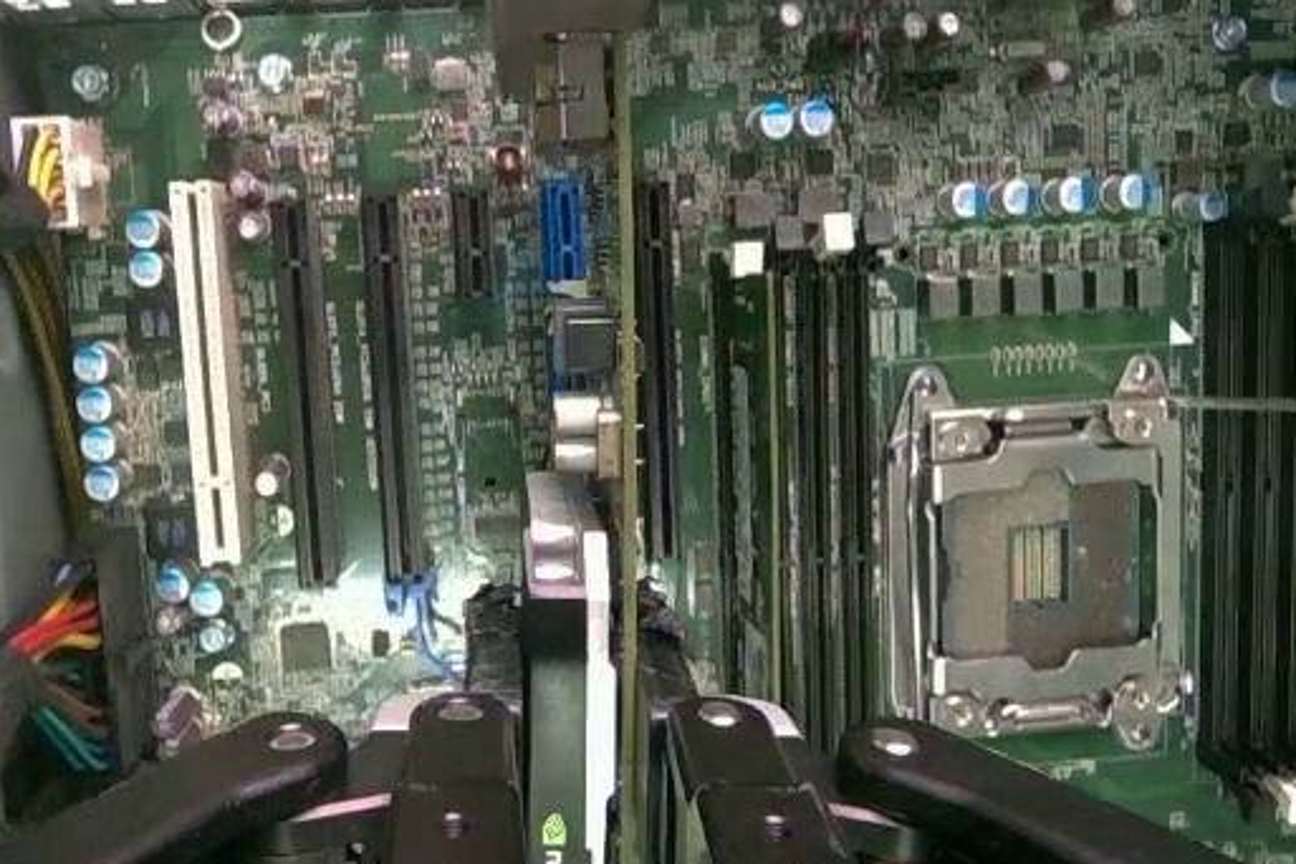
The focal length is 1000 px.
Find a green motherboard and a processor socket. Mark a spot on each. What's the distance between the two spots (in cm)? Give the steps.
Green motherboard: at (397, 140), depth ≈ 23.3 cm
Processor socket: at (1042, 557), depth ≈ 24.9 cm
Gap in the image plane ≈ 19.0 cm
Depth gap = 24.9 − 23.3 = 1.6 cm
Total distance = √(gap in the image plane² + depth gap²) = √(19.0² + 1.6²) = 19.1 cm
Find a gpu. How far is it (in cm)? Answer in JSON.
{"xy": [567, 594], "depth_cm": 13.1}
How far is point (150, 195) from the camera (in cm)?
23.1
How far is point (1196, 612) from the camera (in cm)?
25.3
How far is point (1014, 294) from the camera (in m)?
0.237
